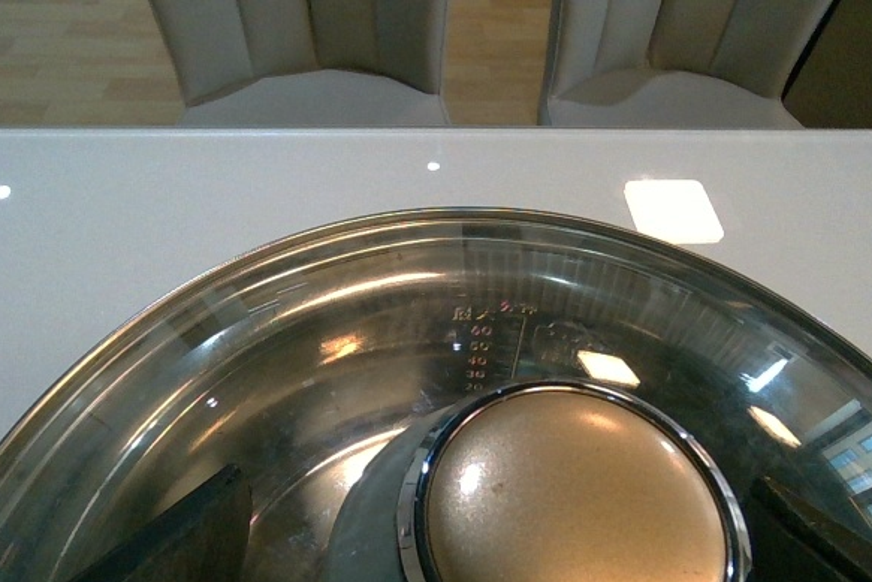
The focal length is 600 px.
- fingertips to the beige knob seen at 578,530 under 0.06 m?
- yep
